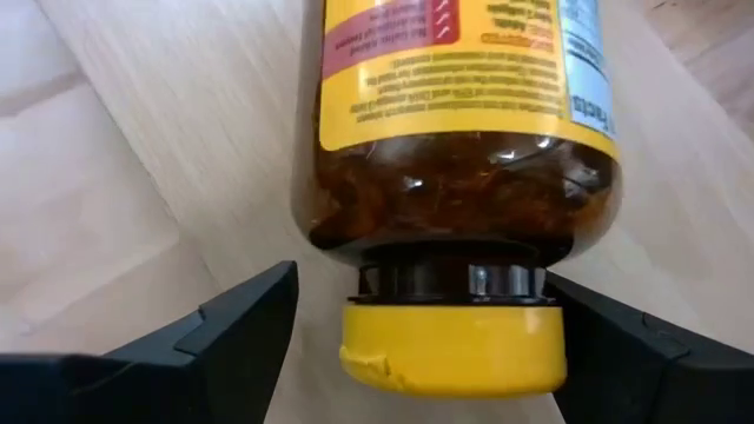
Measured at the fingertips, my distance to the yellow cap is five centimetres.
